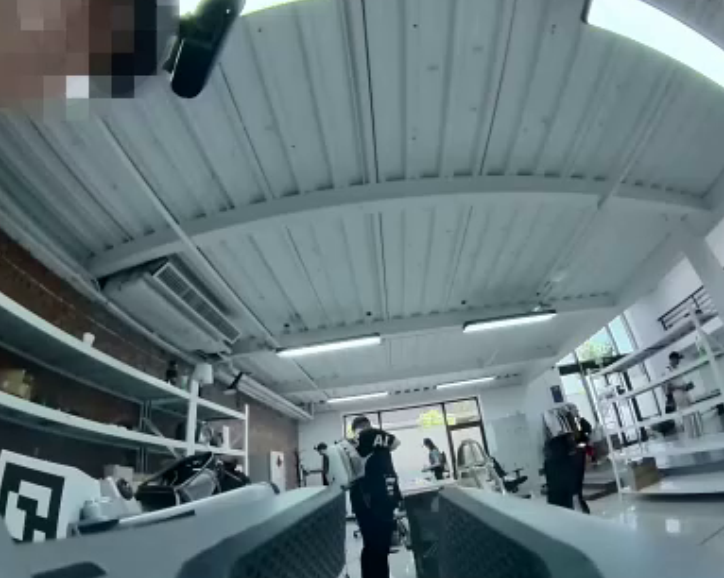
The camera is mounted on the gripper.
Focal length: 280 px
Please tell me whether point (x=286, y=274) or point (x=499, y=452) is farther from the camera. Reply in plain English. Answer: The more distant is point (x=499, y=452).
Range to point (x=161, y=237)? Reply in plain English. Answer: About 198 cm from the camera.
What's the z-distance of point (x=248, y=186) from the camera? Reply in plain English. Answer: Point (x=248, y=186) sits about 194 cm away.
